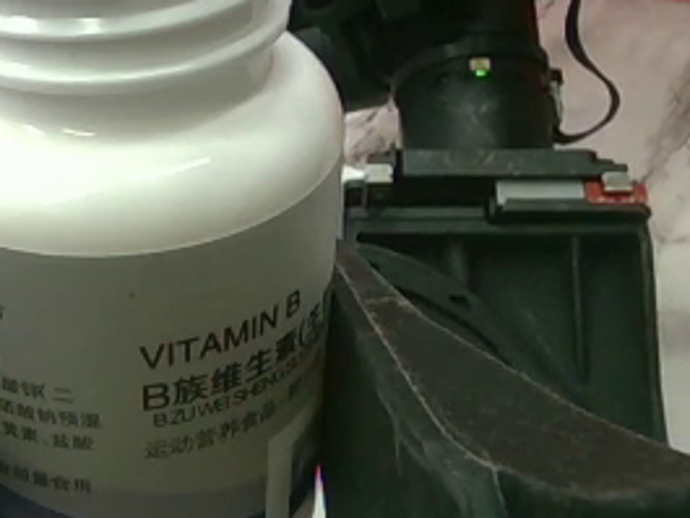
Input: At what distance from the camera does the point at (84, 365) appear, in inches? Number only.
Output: 3.8
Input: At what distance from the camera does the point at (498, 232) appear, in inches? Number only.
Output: 13.8
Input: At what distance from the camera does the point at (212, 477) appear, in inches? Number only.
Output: 4.4
